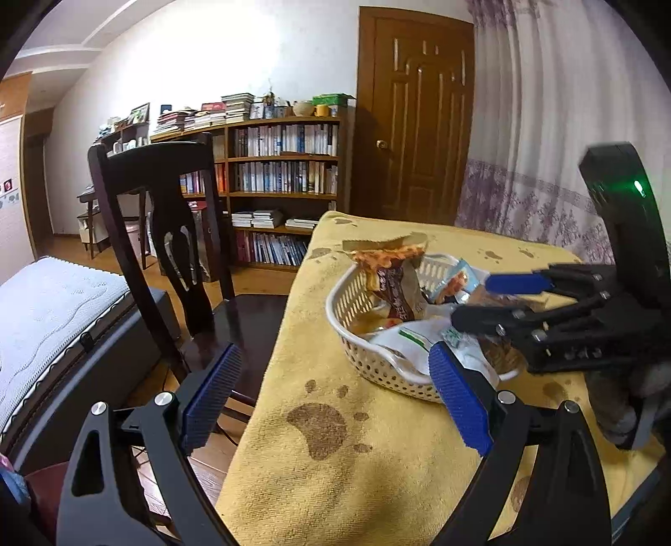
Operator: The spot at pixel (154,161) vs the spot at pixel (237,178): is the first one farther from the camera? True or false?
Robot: false
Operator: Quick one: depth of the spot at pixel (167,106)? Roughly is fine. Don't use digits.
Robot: five feet
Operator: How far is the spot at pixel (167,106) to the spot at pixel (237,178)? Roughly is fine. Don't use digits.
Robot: four feet
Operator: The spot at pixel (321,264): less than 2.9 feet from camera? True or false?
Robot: true
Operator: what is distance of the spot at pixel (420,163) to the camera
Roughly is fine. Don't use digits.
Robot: five feet
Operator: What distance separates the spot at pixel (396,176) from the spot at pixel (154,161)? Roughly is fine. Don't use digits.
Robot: five feet
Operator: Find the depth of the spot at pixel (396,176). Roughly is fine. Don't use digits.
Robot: six feet
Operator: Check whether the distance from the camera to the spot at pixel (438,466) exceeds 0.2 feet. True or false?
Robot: true
